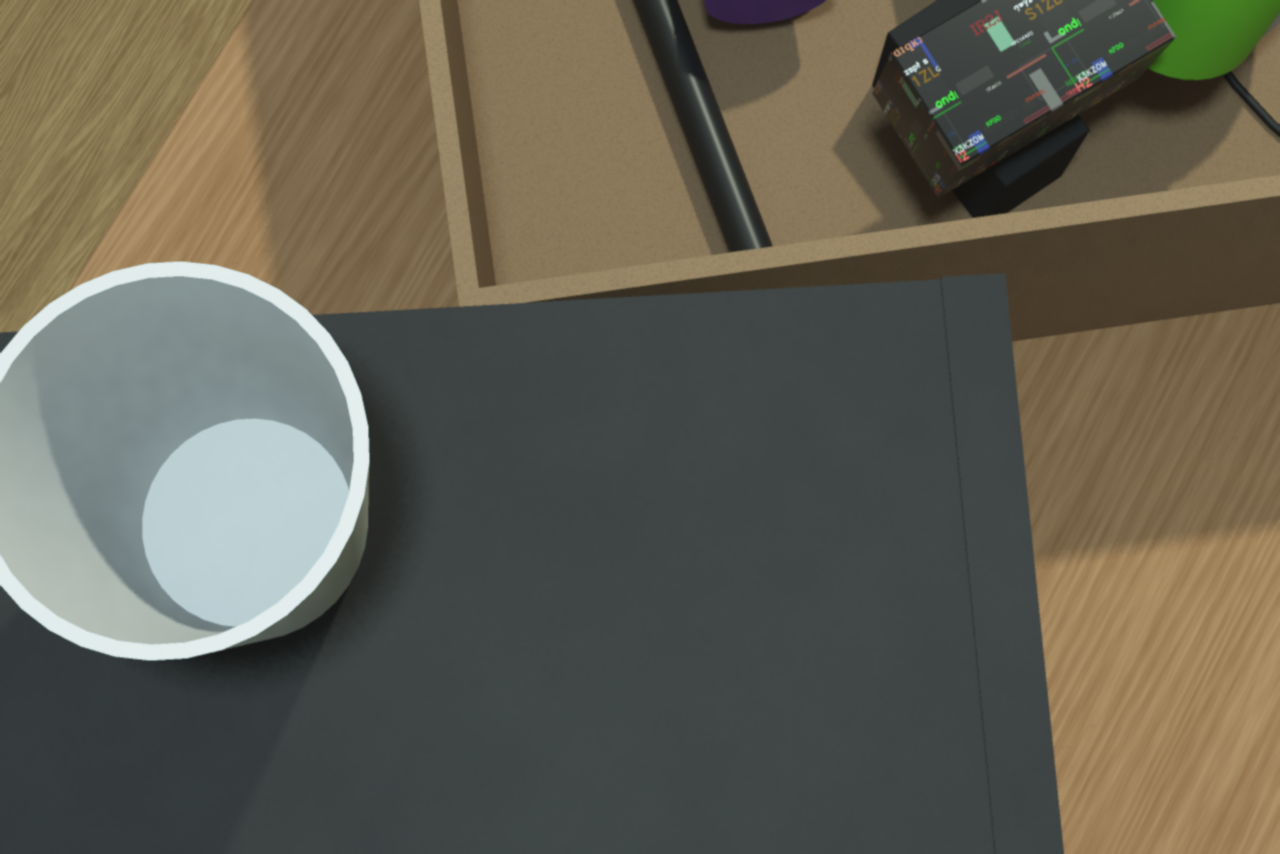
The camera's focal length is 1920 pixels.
**Question:** What is the distance between the camera and the cup at (178, 464)?
**Answer:** ~466 millimetres

**Question:** Checking: how far is the point at (767, 648) from my camera right now?
**Answer:** ~460 millimetres

**Question:** Checking: how far is the box at (1011, 77) from my camera right now?
**Answer:** ~941 millimetres

**Question:** Estimate depth: the point at (554, 566).
**Answer:** ~465 millimetres

**Question:** What's the 3D distance the box at (1011, 77) to the point at (877, 98)?
**Answer:** ~88 millimetres

